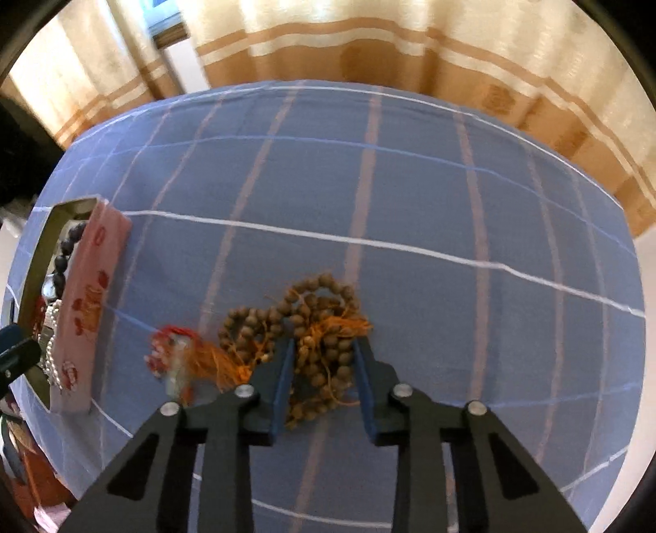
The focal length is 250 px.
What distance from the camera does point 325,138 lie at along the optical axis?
0.192 m

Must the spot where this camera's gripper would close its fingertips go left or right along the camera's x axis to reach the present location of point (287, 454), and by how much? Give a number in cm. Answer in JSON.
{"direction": "left", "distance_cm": 2.1}

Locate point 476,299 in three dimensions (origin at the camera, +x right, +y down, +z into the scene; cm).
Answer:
(10.1, 1.3, 14.1)

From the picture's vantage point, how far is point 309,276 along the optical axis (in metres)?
0.155

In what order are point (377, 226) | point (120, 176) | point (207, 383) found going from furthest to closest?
point (120, 176) > point (377, 226) > point (207, 383)

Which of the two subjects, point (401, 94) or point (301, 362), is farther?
point (401, 94)

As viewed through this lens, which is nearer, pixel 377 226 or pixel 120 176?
pixel 377 226

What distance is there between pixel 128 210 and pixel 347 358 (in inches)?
9.61

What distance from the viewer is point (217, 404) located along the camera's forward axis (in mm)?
69

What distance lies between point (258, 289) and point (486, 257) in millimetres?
157

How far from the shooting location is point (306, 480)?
115 mm

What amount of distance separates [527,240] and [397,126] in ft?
0.501

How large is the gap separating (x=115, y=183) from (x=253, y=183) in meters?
0.200

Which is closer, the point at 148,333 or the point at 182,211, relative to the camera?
the point at 148,333

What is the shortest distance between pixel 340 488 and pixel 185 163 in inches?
11.50

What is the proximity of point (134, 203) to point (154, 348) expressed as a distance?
0.152 m

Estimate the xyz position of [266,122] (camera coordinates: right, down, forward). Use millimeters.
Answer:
(-52, -152, 205)

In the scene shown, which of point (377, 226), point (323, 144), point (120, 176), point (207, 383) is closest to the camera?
point (207, 383)

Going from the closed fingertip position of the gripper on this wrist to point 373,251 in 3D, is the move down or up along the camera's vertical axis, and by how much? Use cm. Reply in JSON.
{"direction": "up", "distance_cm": 5.4}

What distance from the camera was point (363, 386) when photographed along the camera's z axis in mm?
86

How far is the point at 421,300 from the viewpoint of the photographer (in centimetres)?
14.4

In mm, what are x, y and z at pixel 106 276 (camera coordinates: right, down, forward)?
(-192, -2, 164)

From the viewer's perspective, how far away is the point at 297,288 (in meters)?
0.132

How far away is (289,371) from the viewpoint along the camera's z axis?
0.097 metres

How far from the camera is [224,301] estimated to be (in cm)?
15.5

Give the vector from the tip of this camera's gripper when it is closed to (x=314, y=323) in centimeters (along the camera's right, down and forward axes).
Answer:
(-0.4, -1.5, -0.5)

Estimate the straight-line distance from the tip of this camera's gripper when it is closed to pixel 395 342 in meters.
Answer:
0.043
